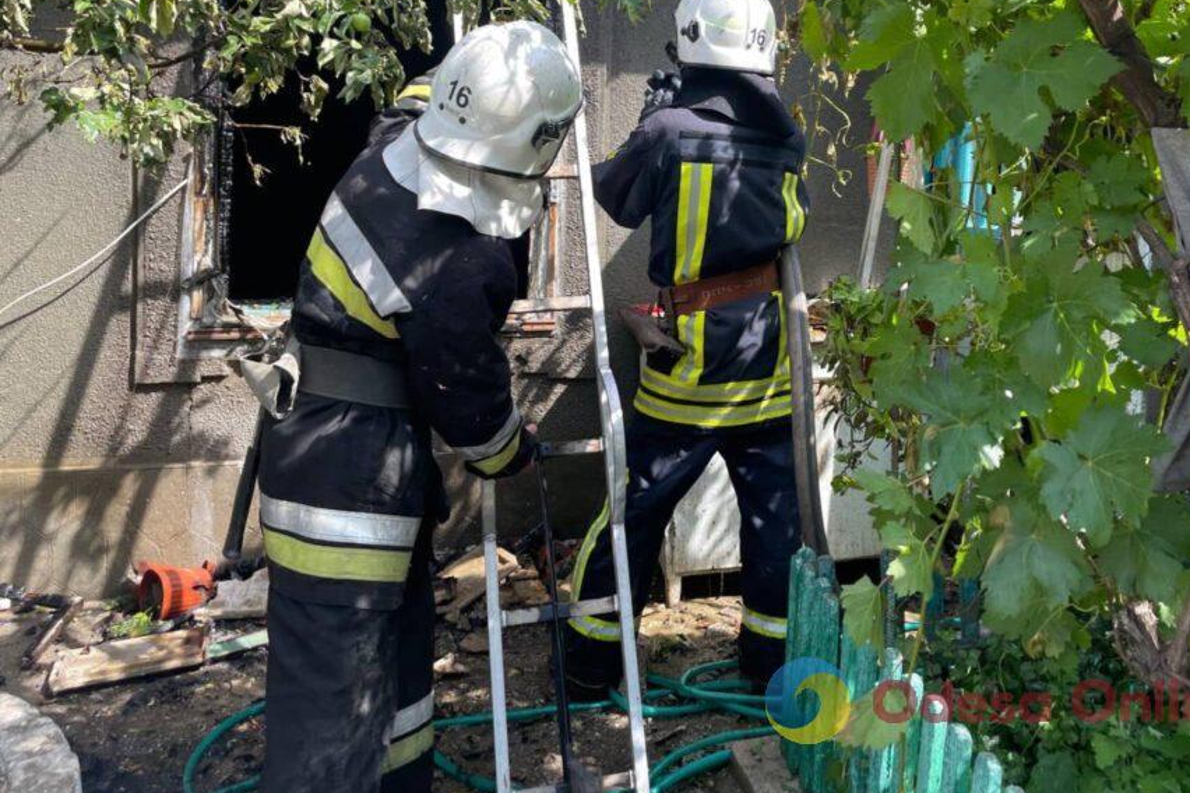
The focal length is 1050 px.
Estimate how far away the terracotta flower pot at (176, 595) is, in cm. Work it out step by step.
Endpoints: (136, 592), (215, 592)
Real size ~ 32.0 cm
Size in the image = 215 - 136 = 79 px
Distance = focal length * real size / size in the image = 1050 * 32.0 / 79 = 425.3 cm
